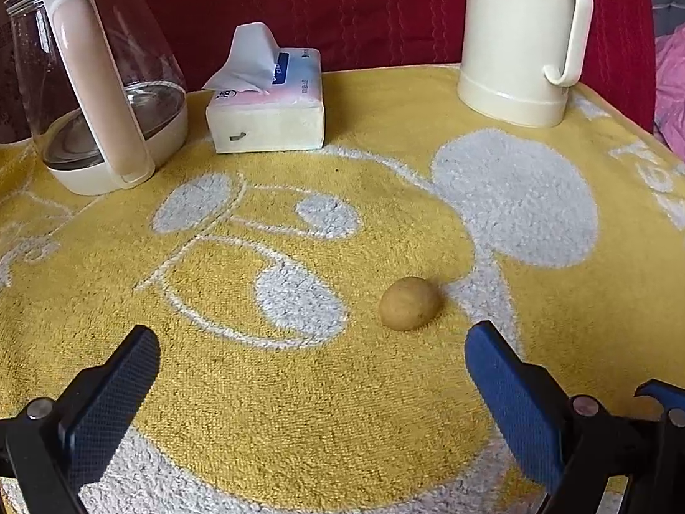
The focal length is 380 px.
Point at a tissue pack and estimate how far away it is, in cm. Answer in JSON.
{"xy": [279, 116], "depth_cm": 29.0}
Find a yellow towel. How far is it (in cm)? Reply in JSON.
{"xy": [310, 456], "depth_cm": 13.7}
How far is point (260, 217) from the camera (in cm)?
24.3
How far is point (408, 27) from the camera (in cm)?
74.3
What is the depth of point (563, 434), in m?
0.058
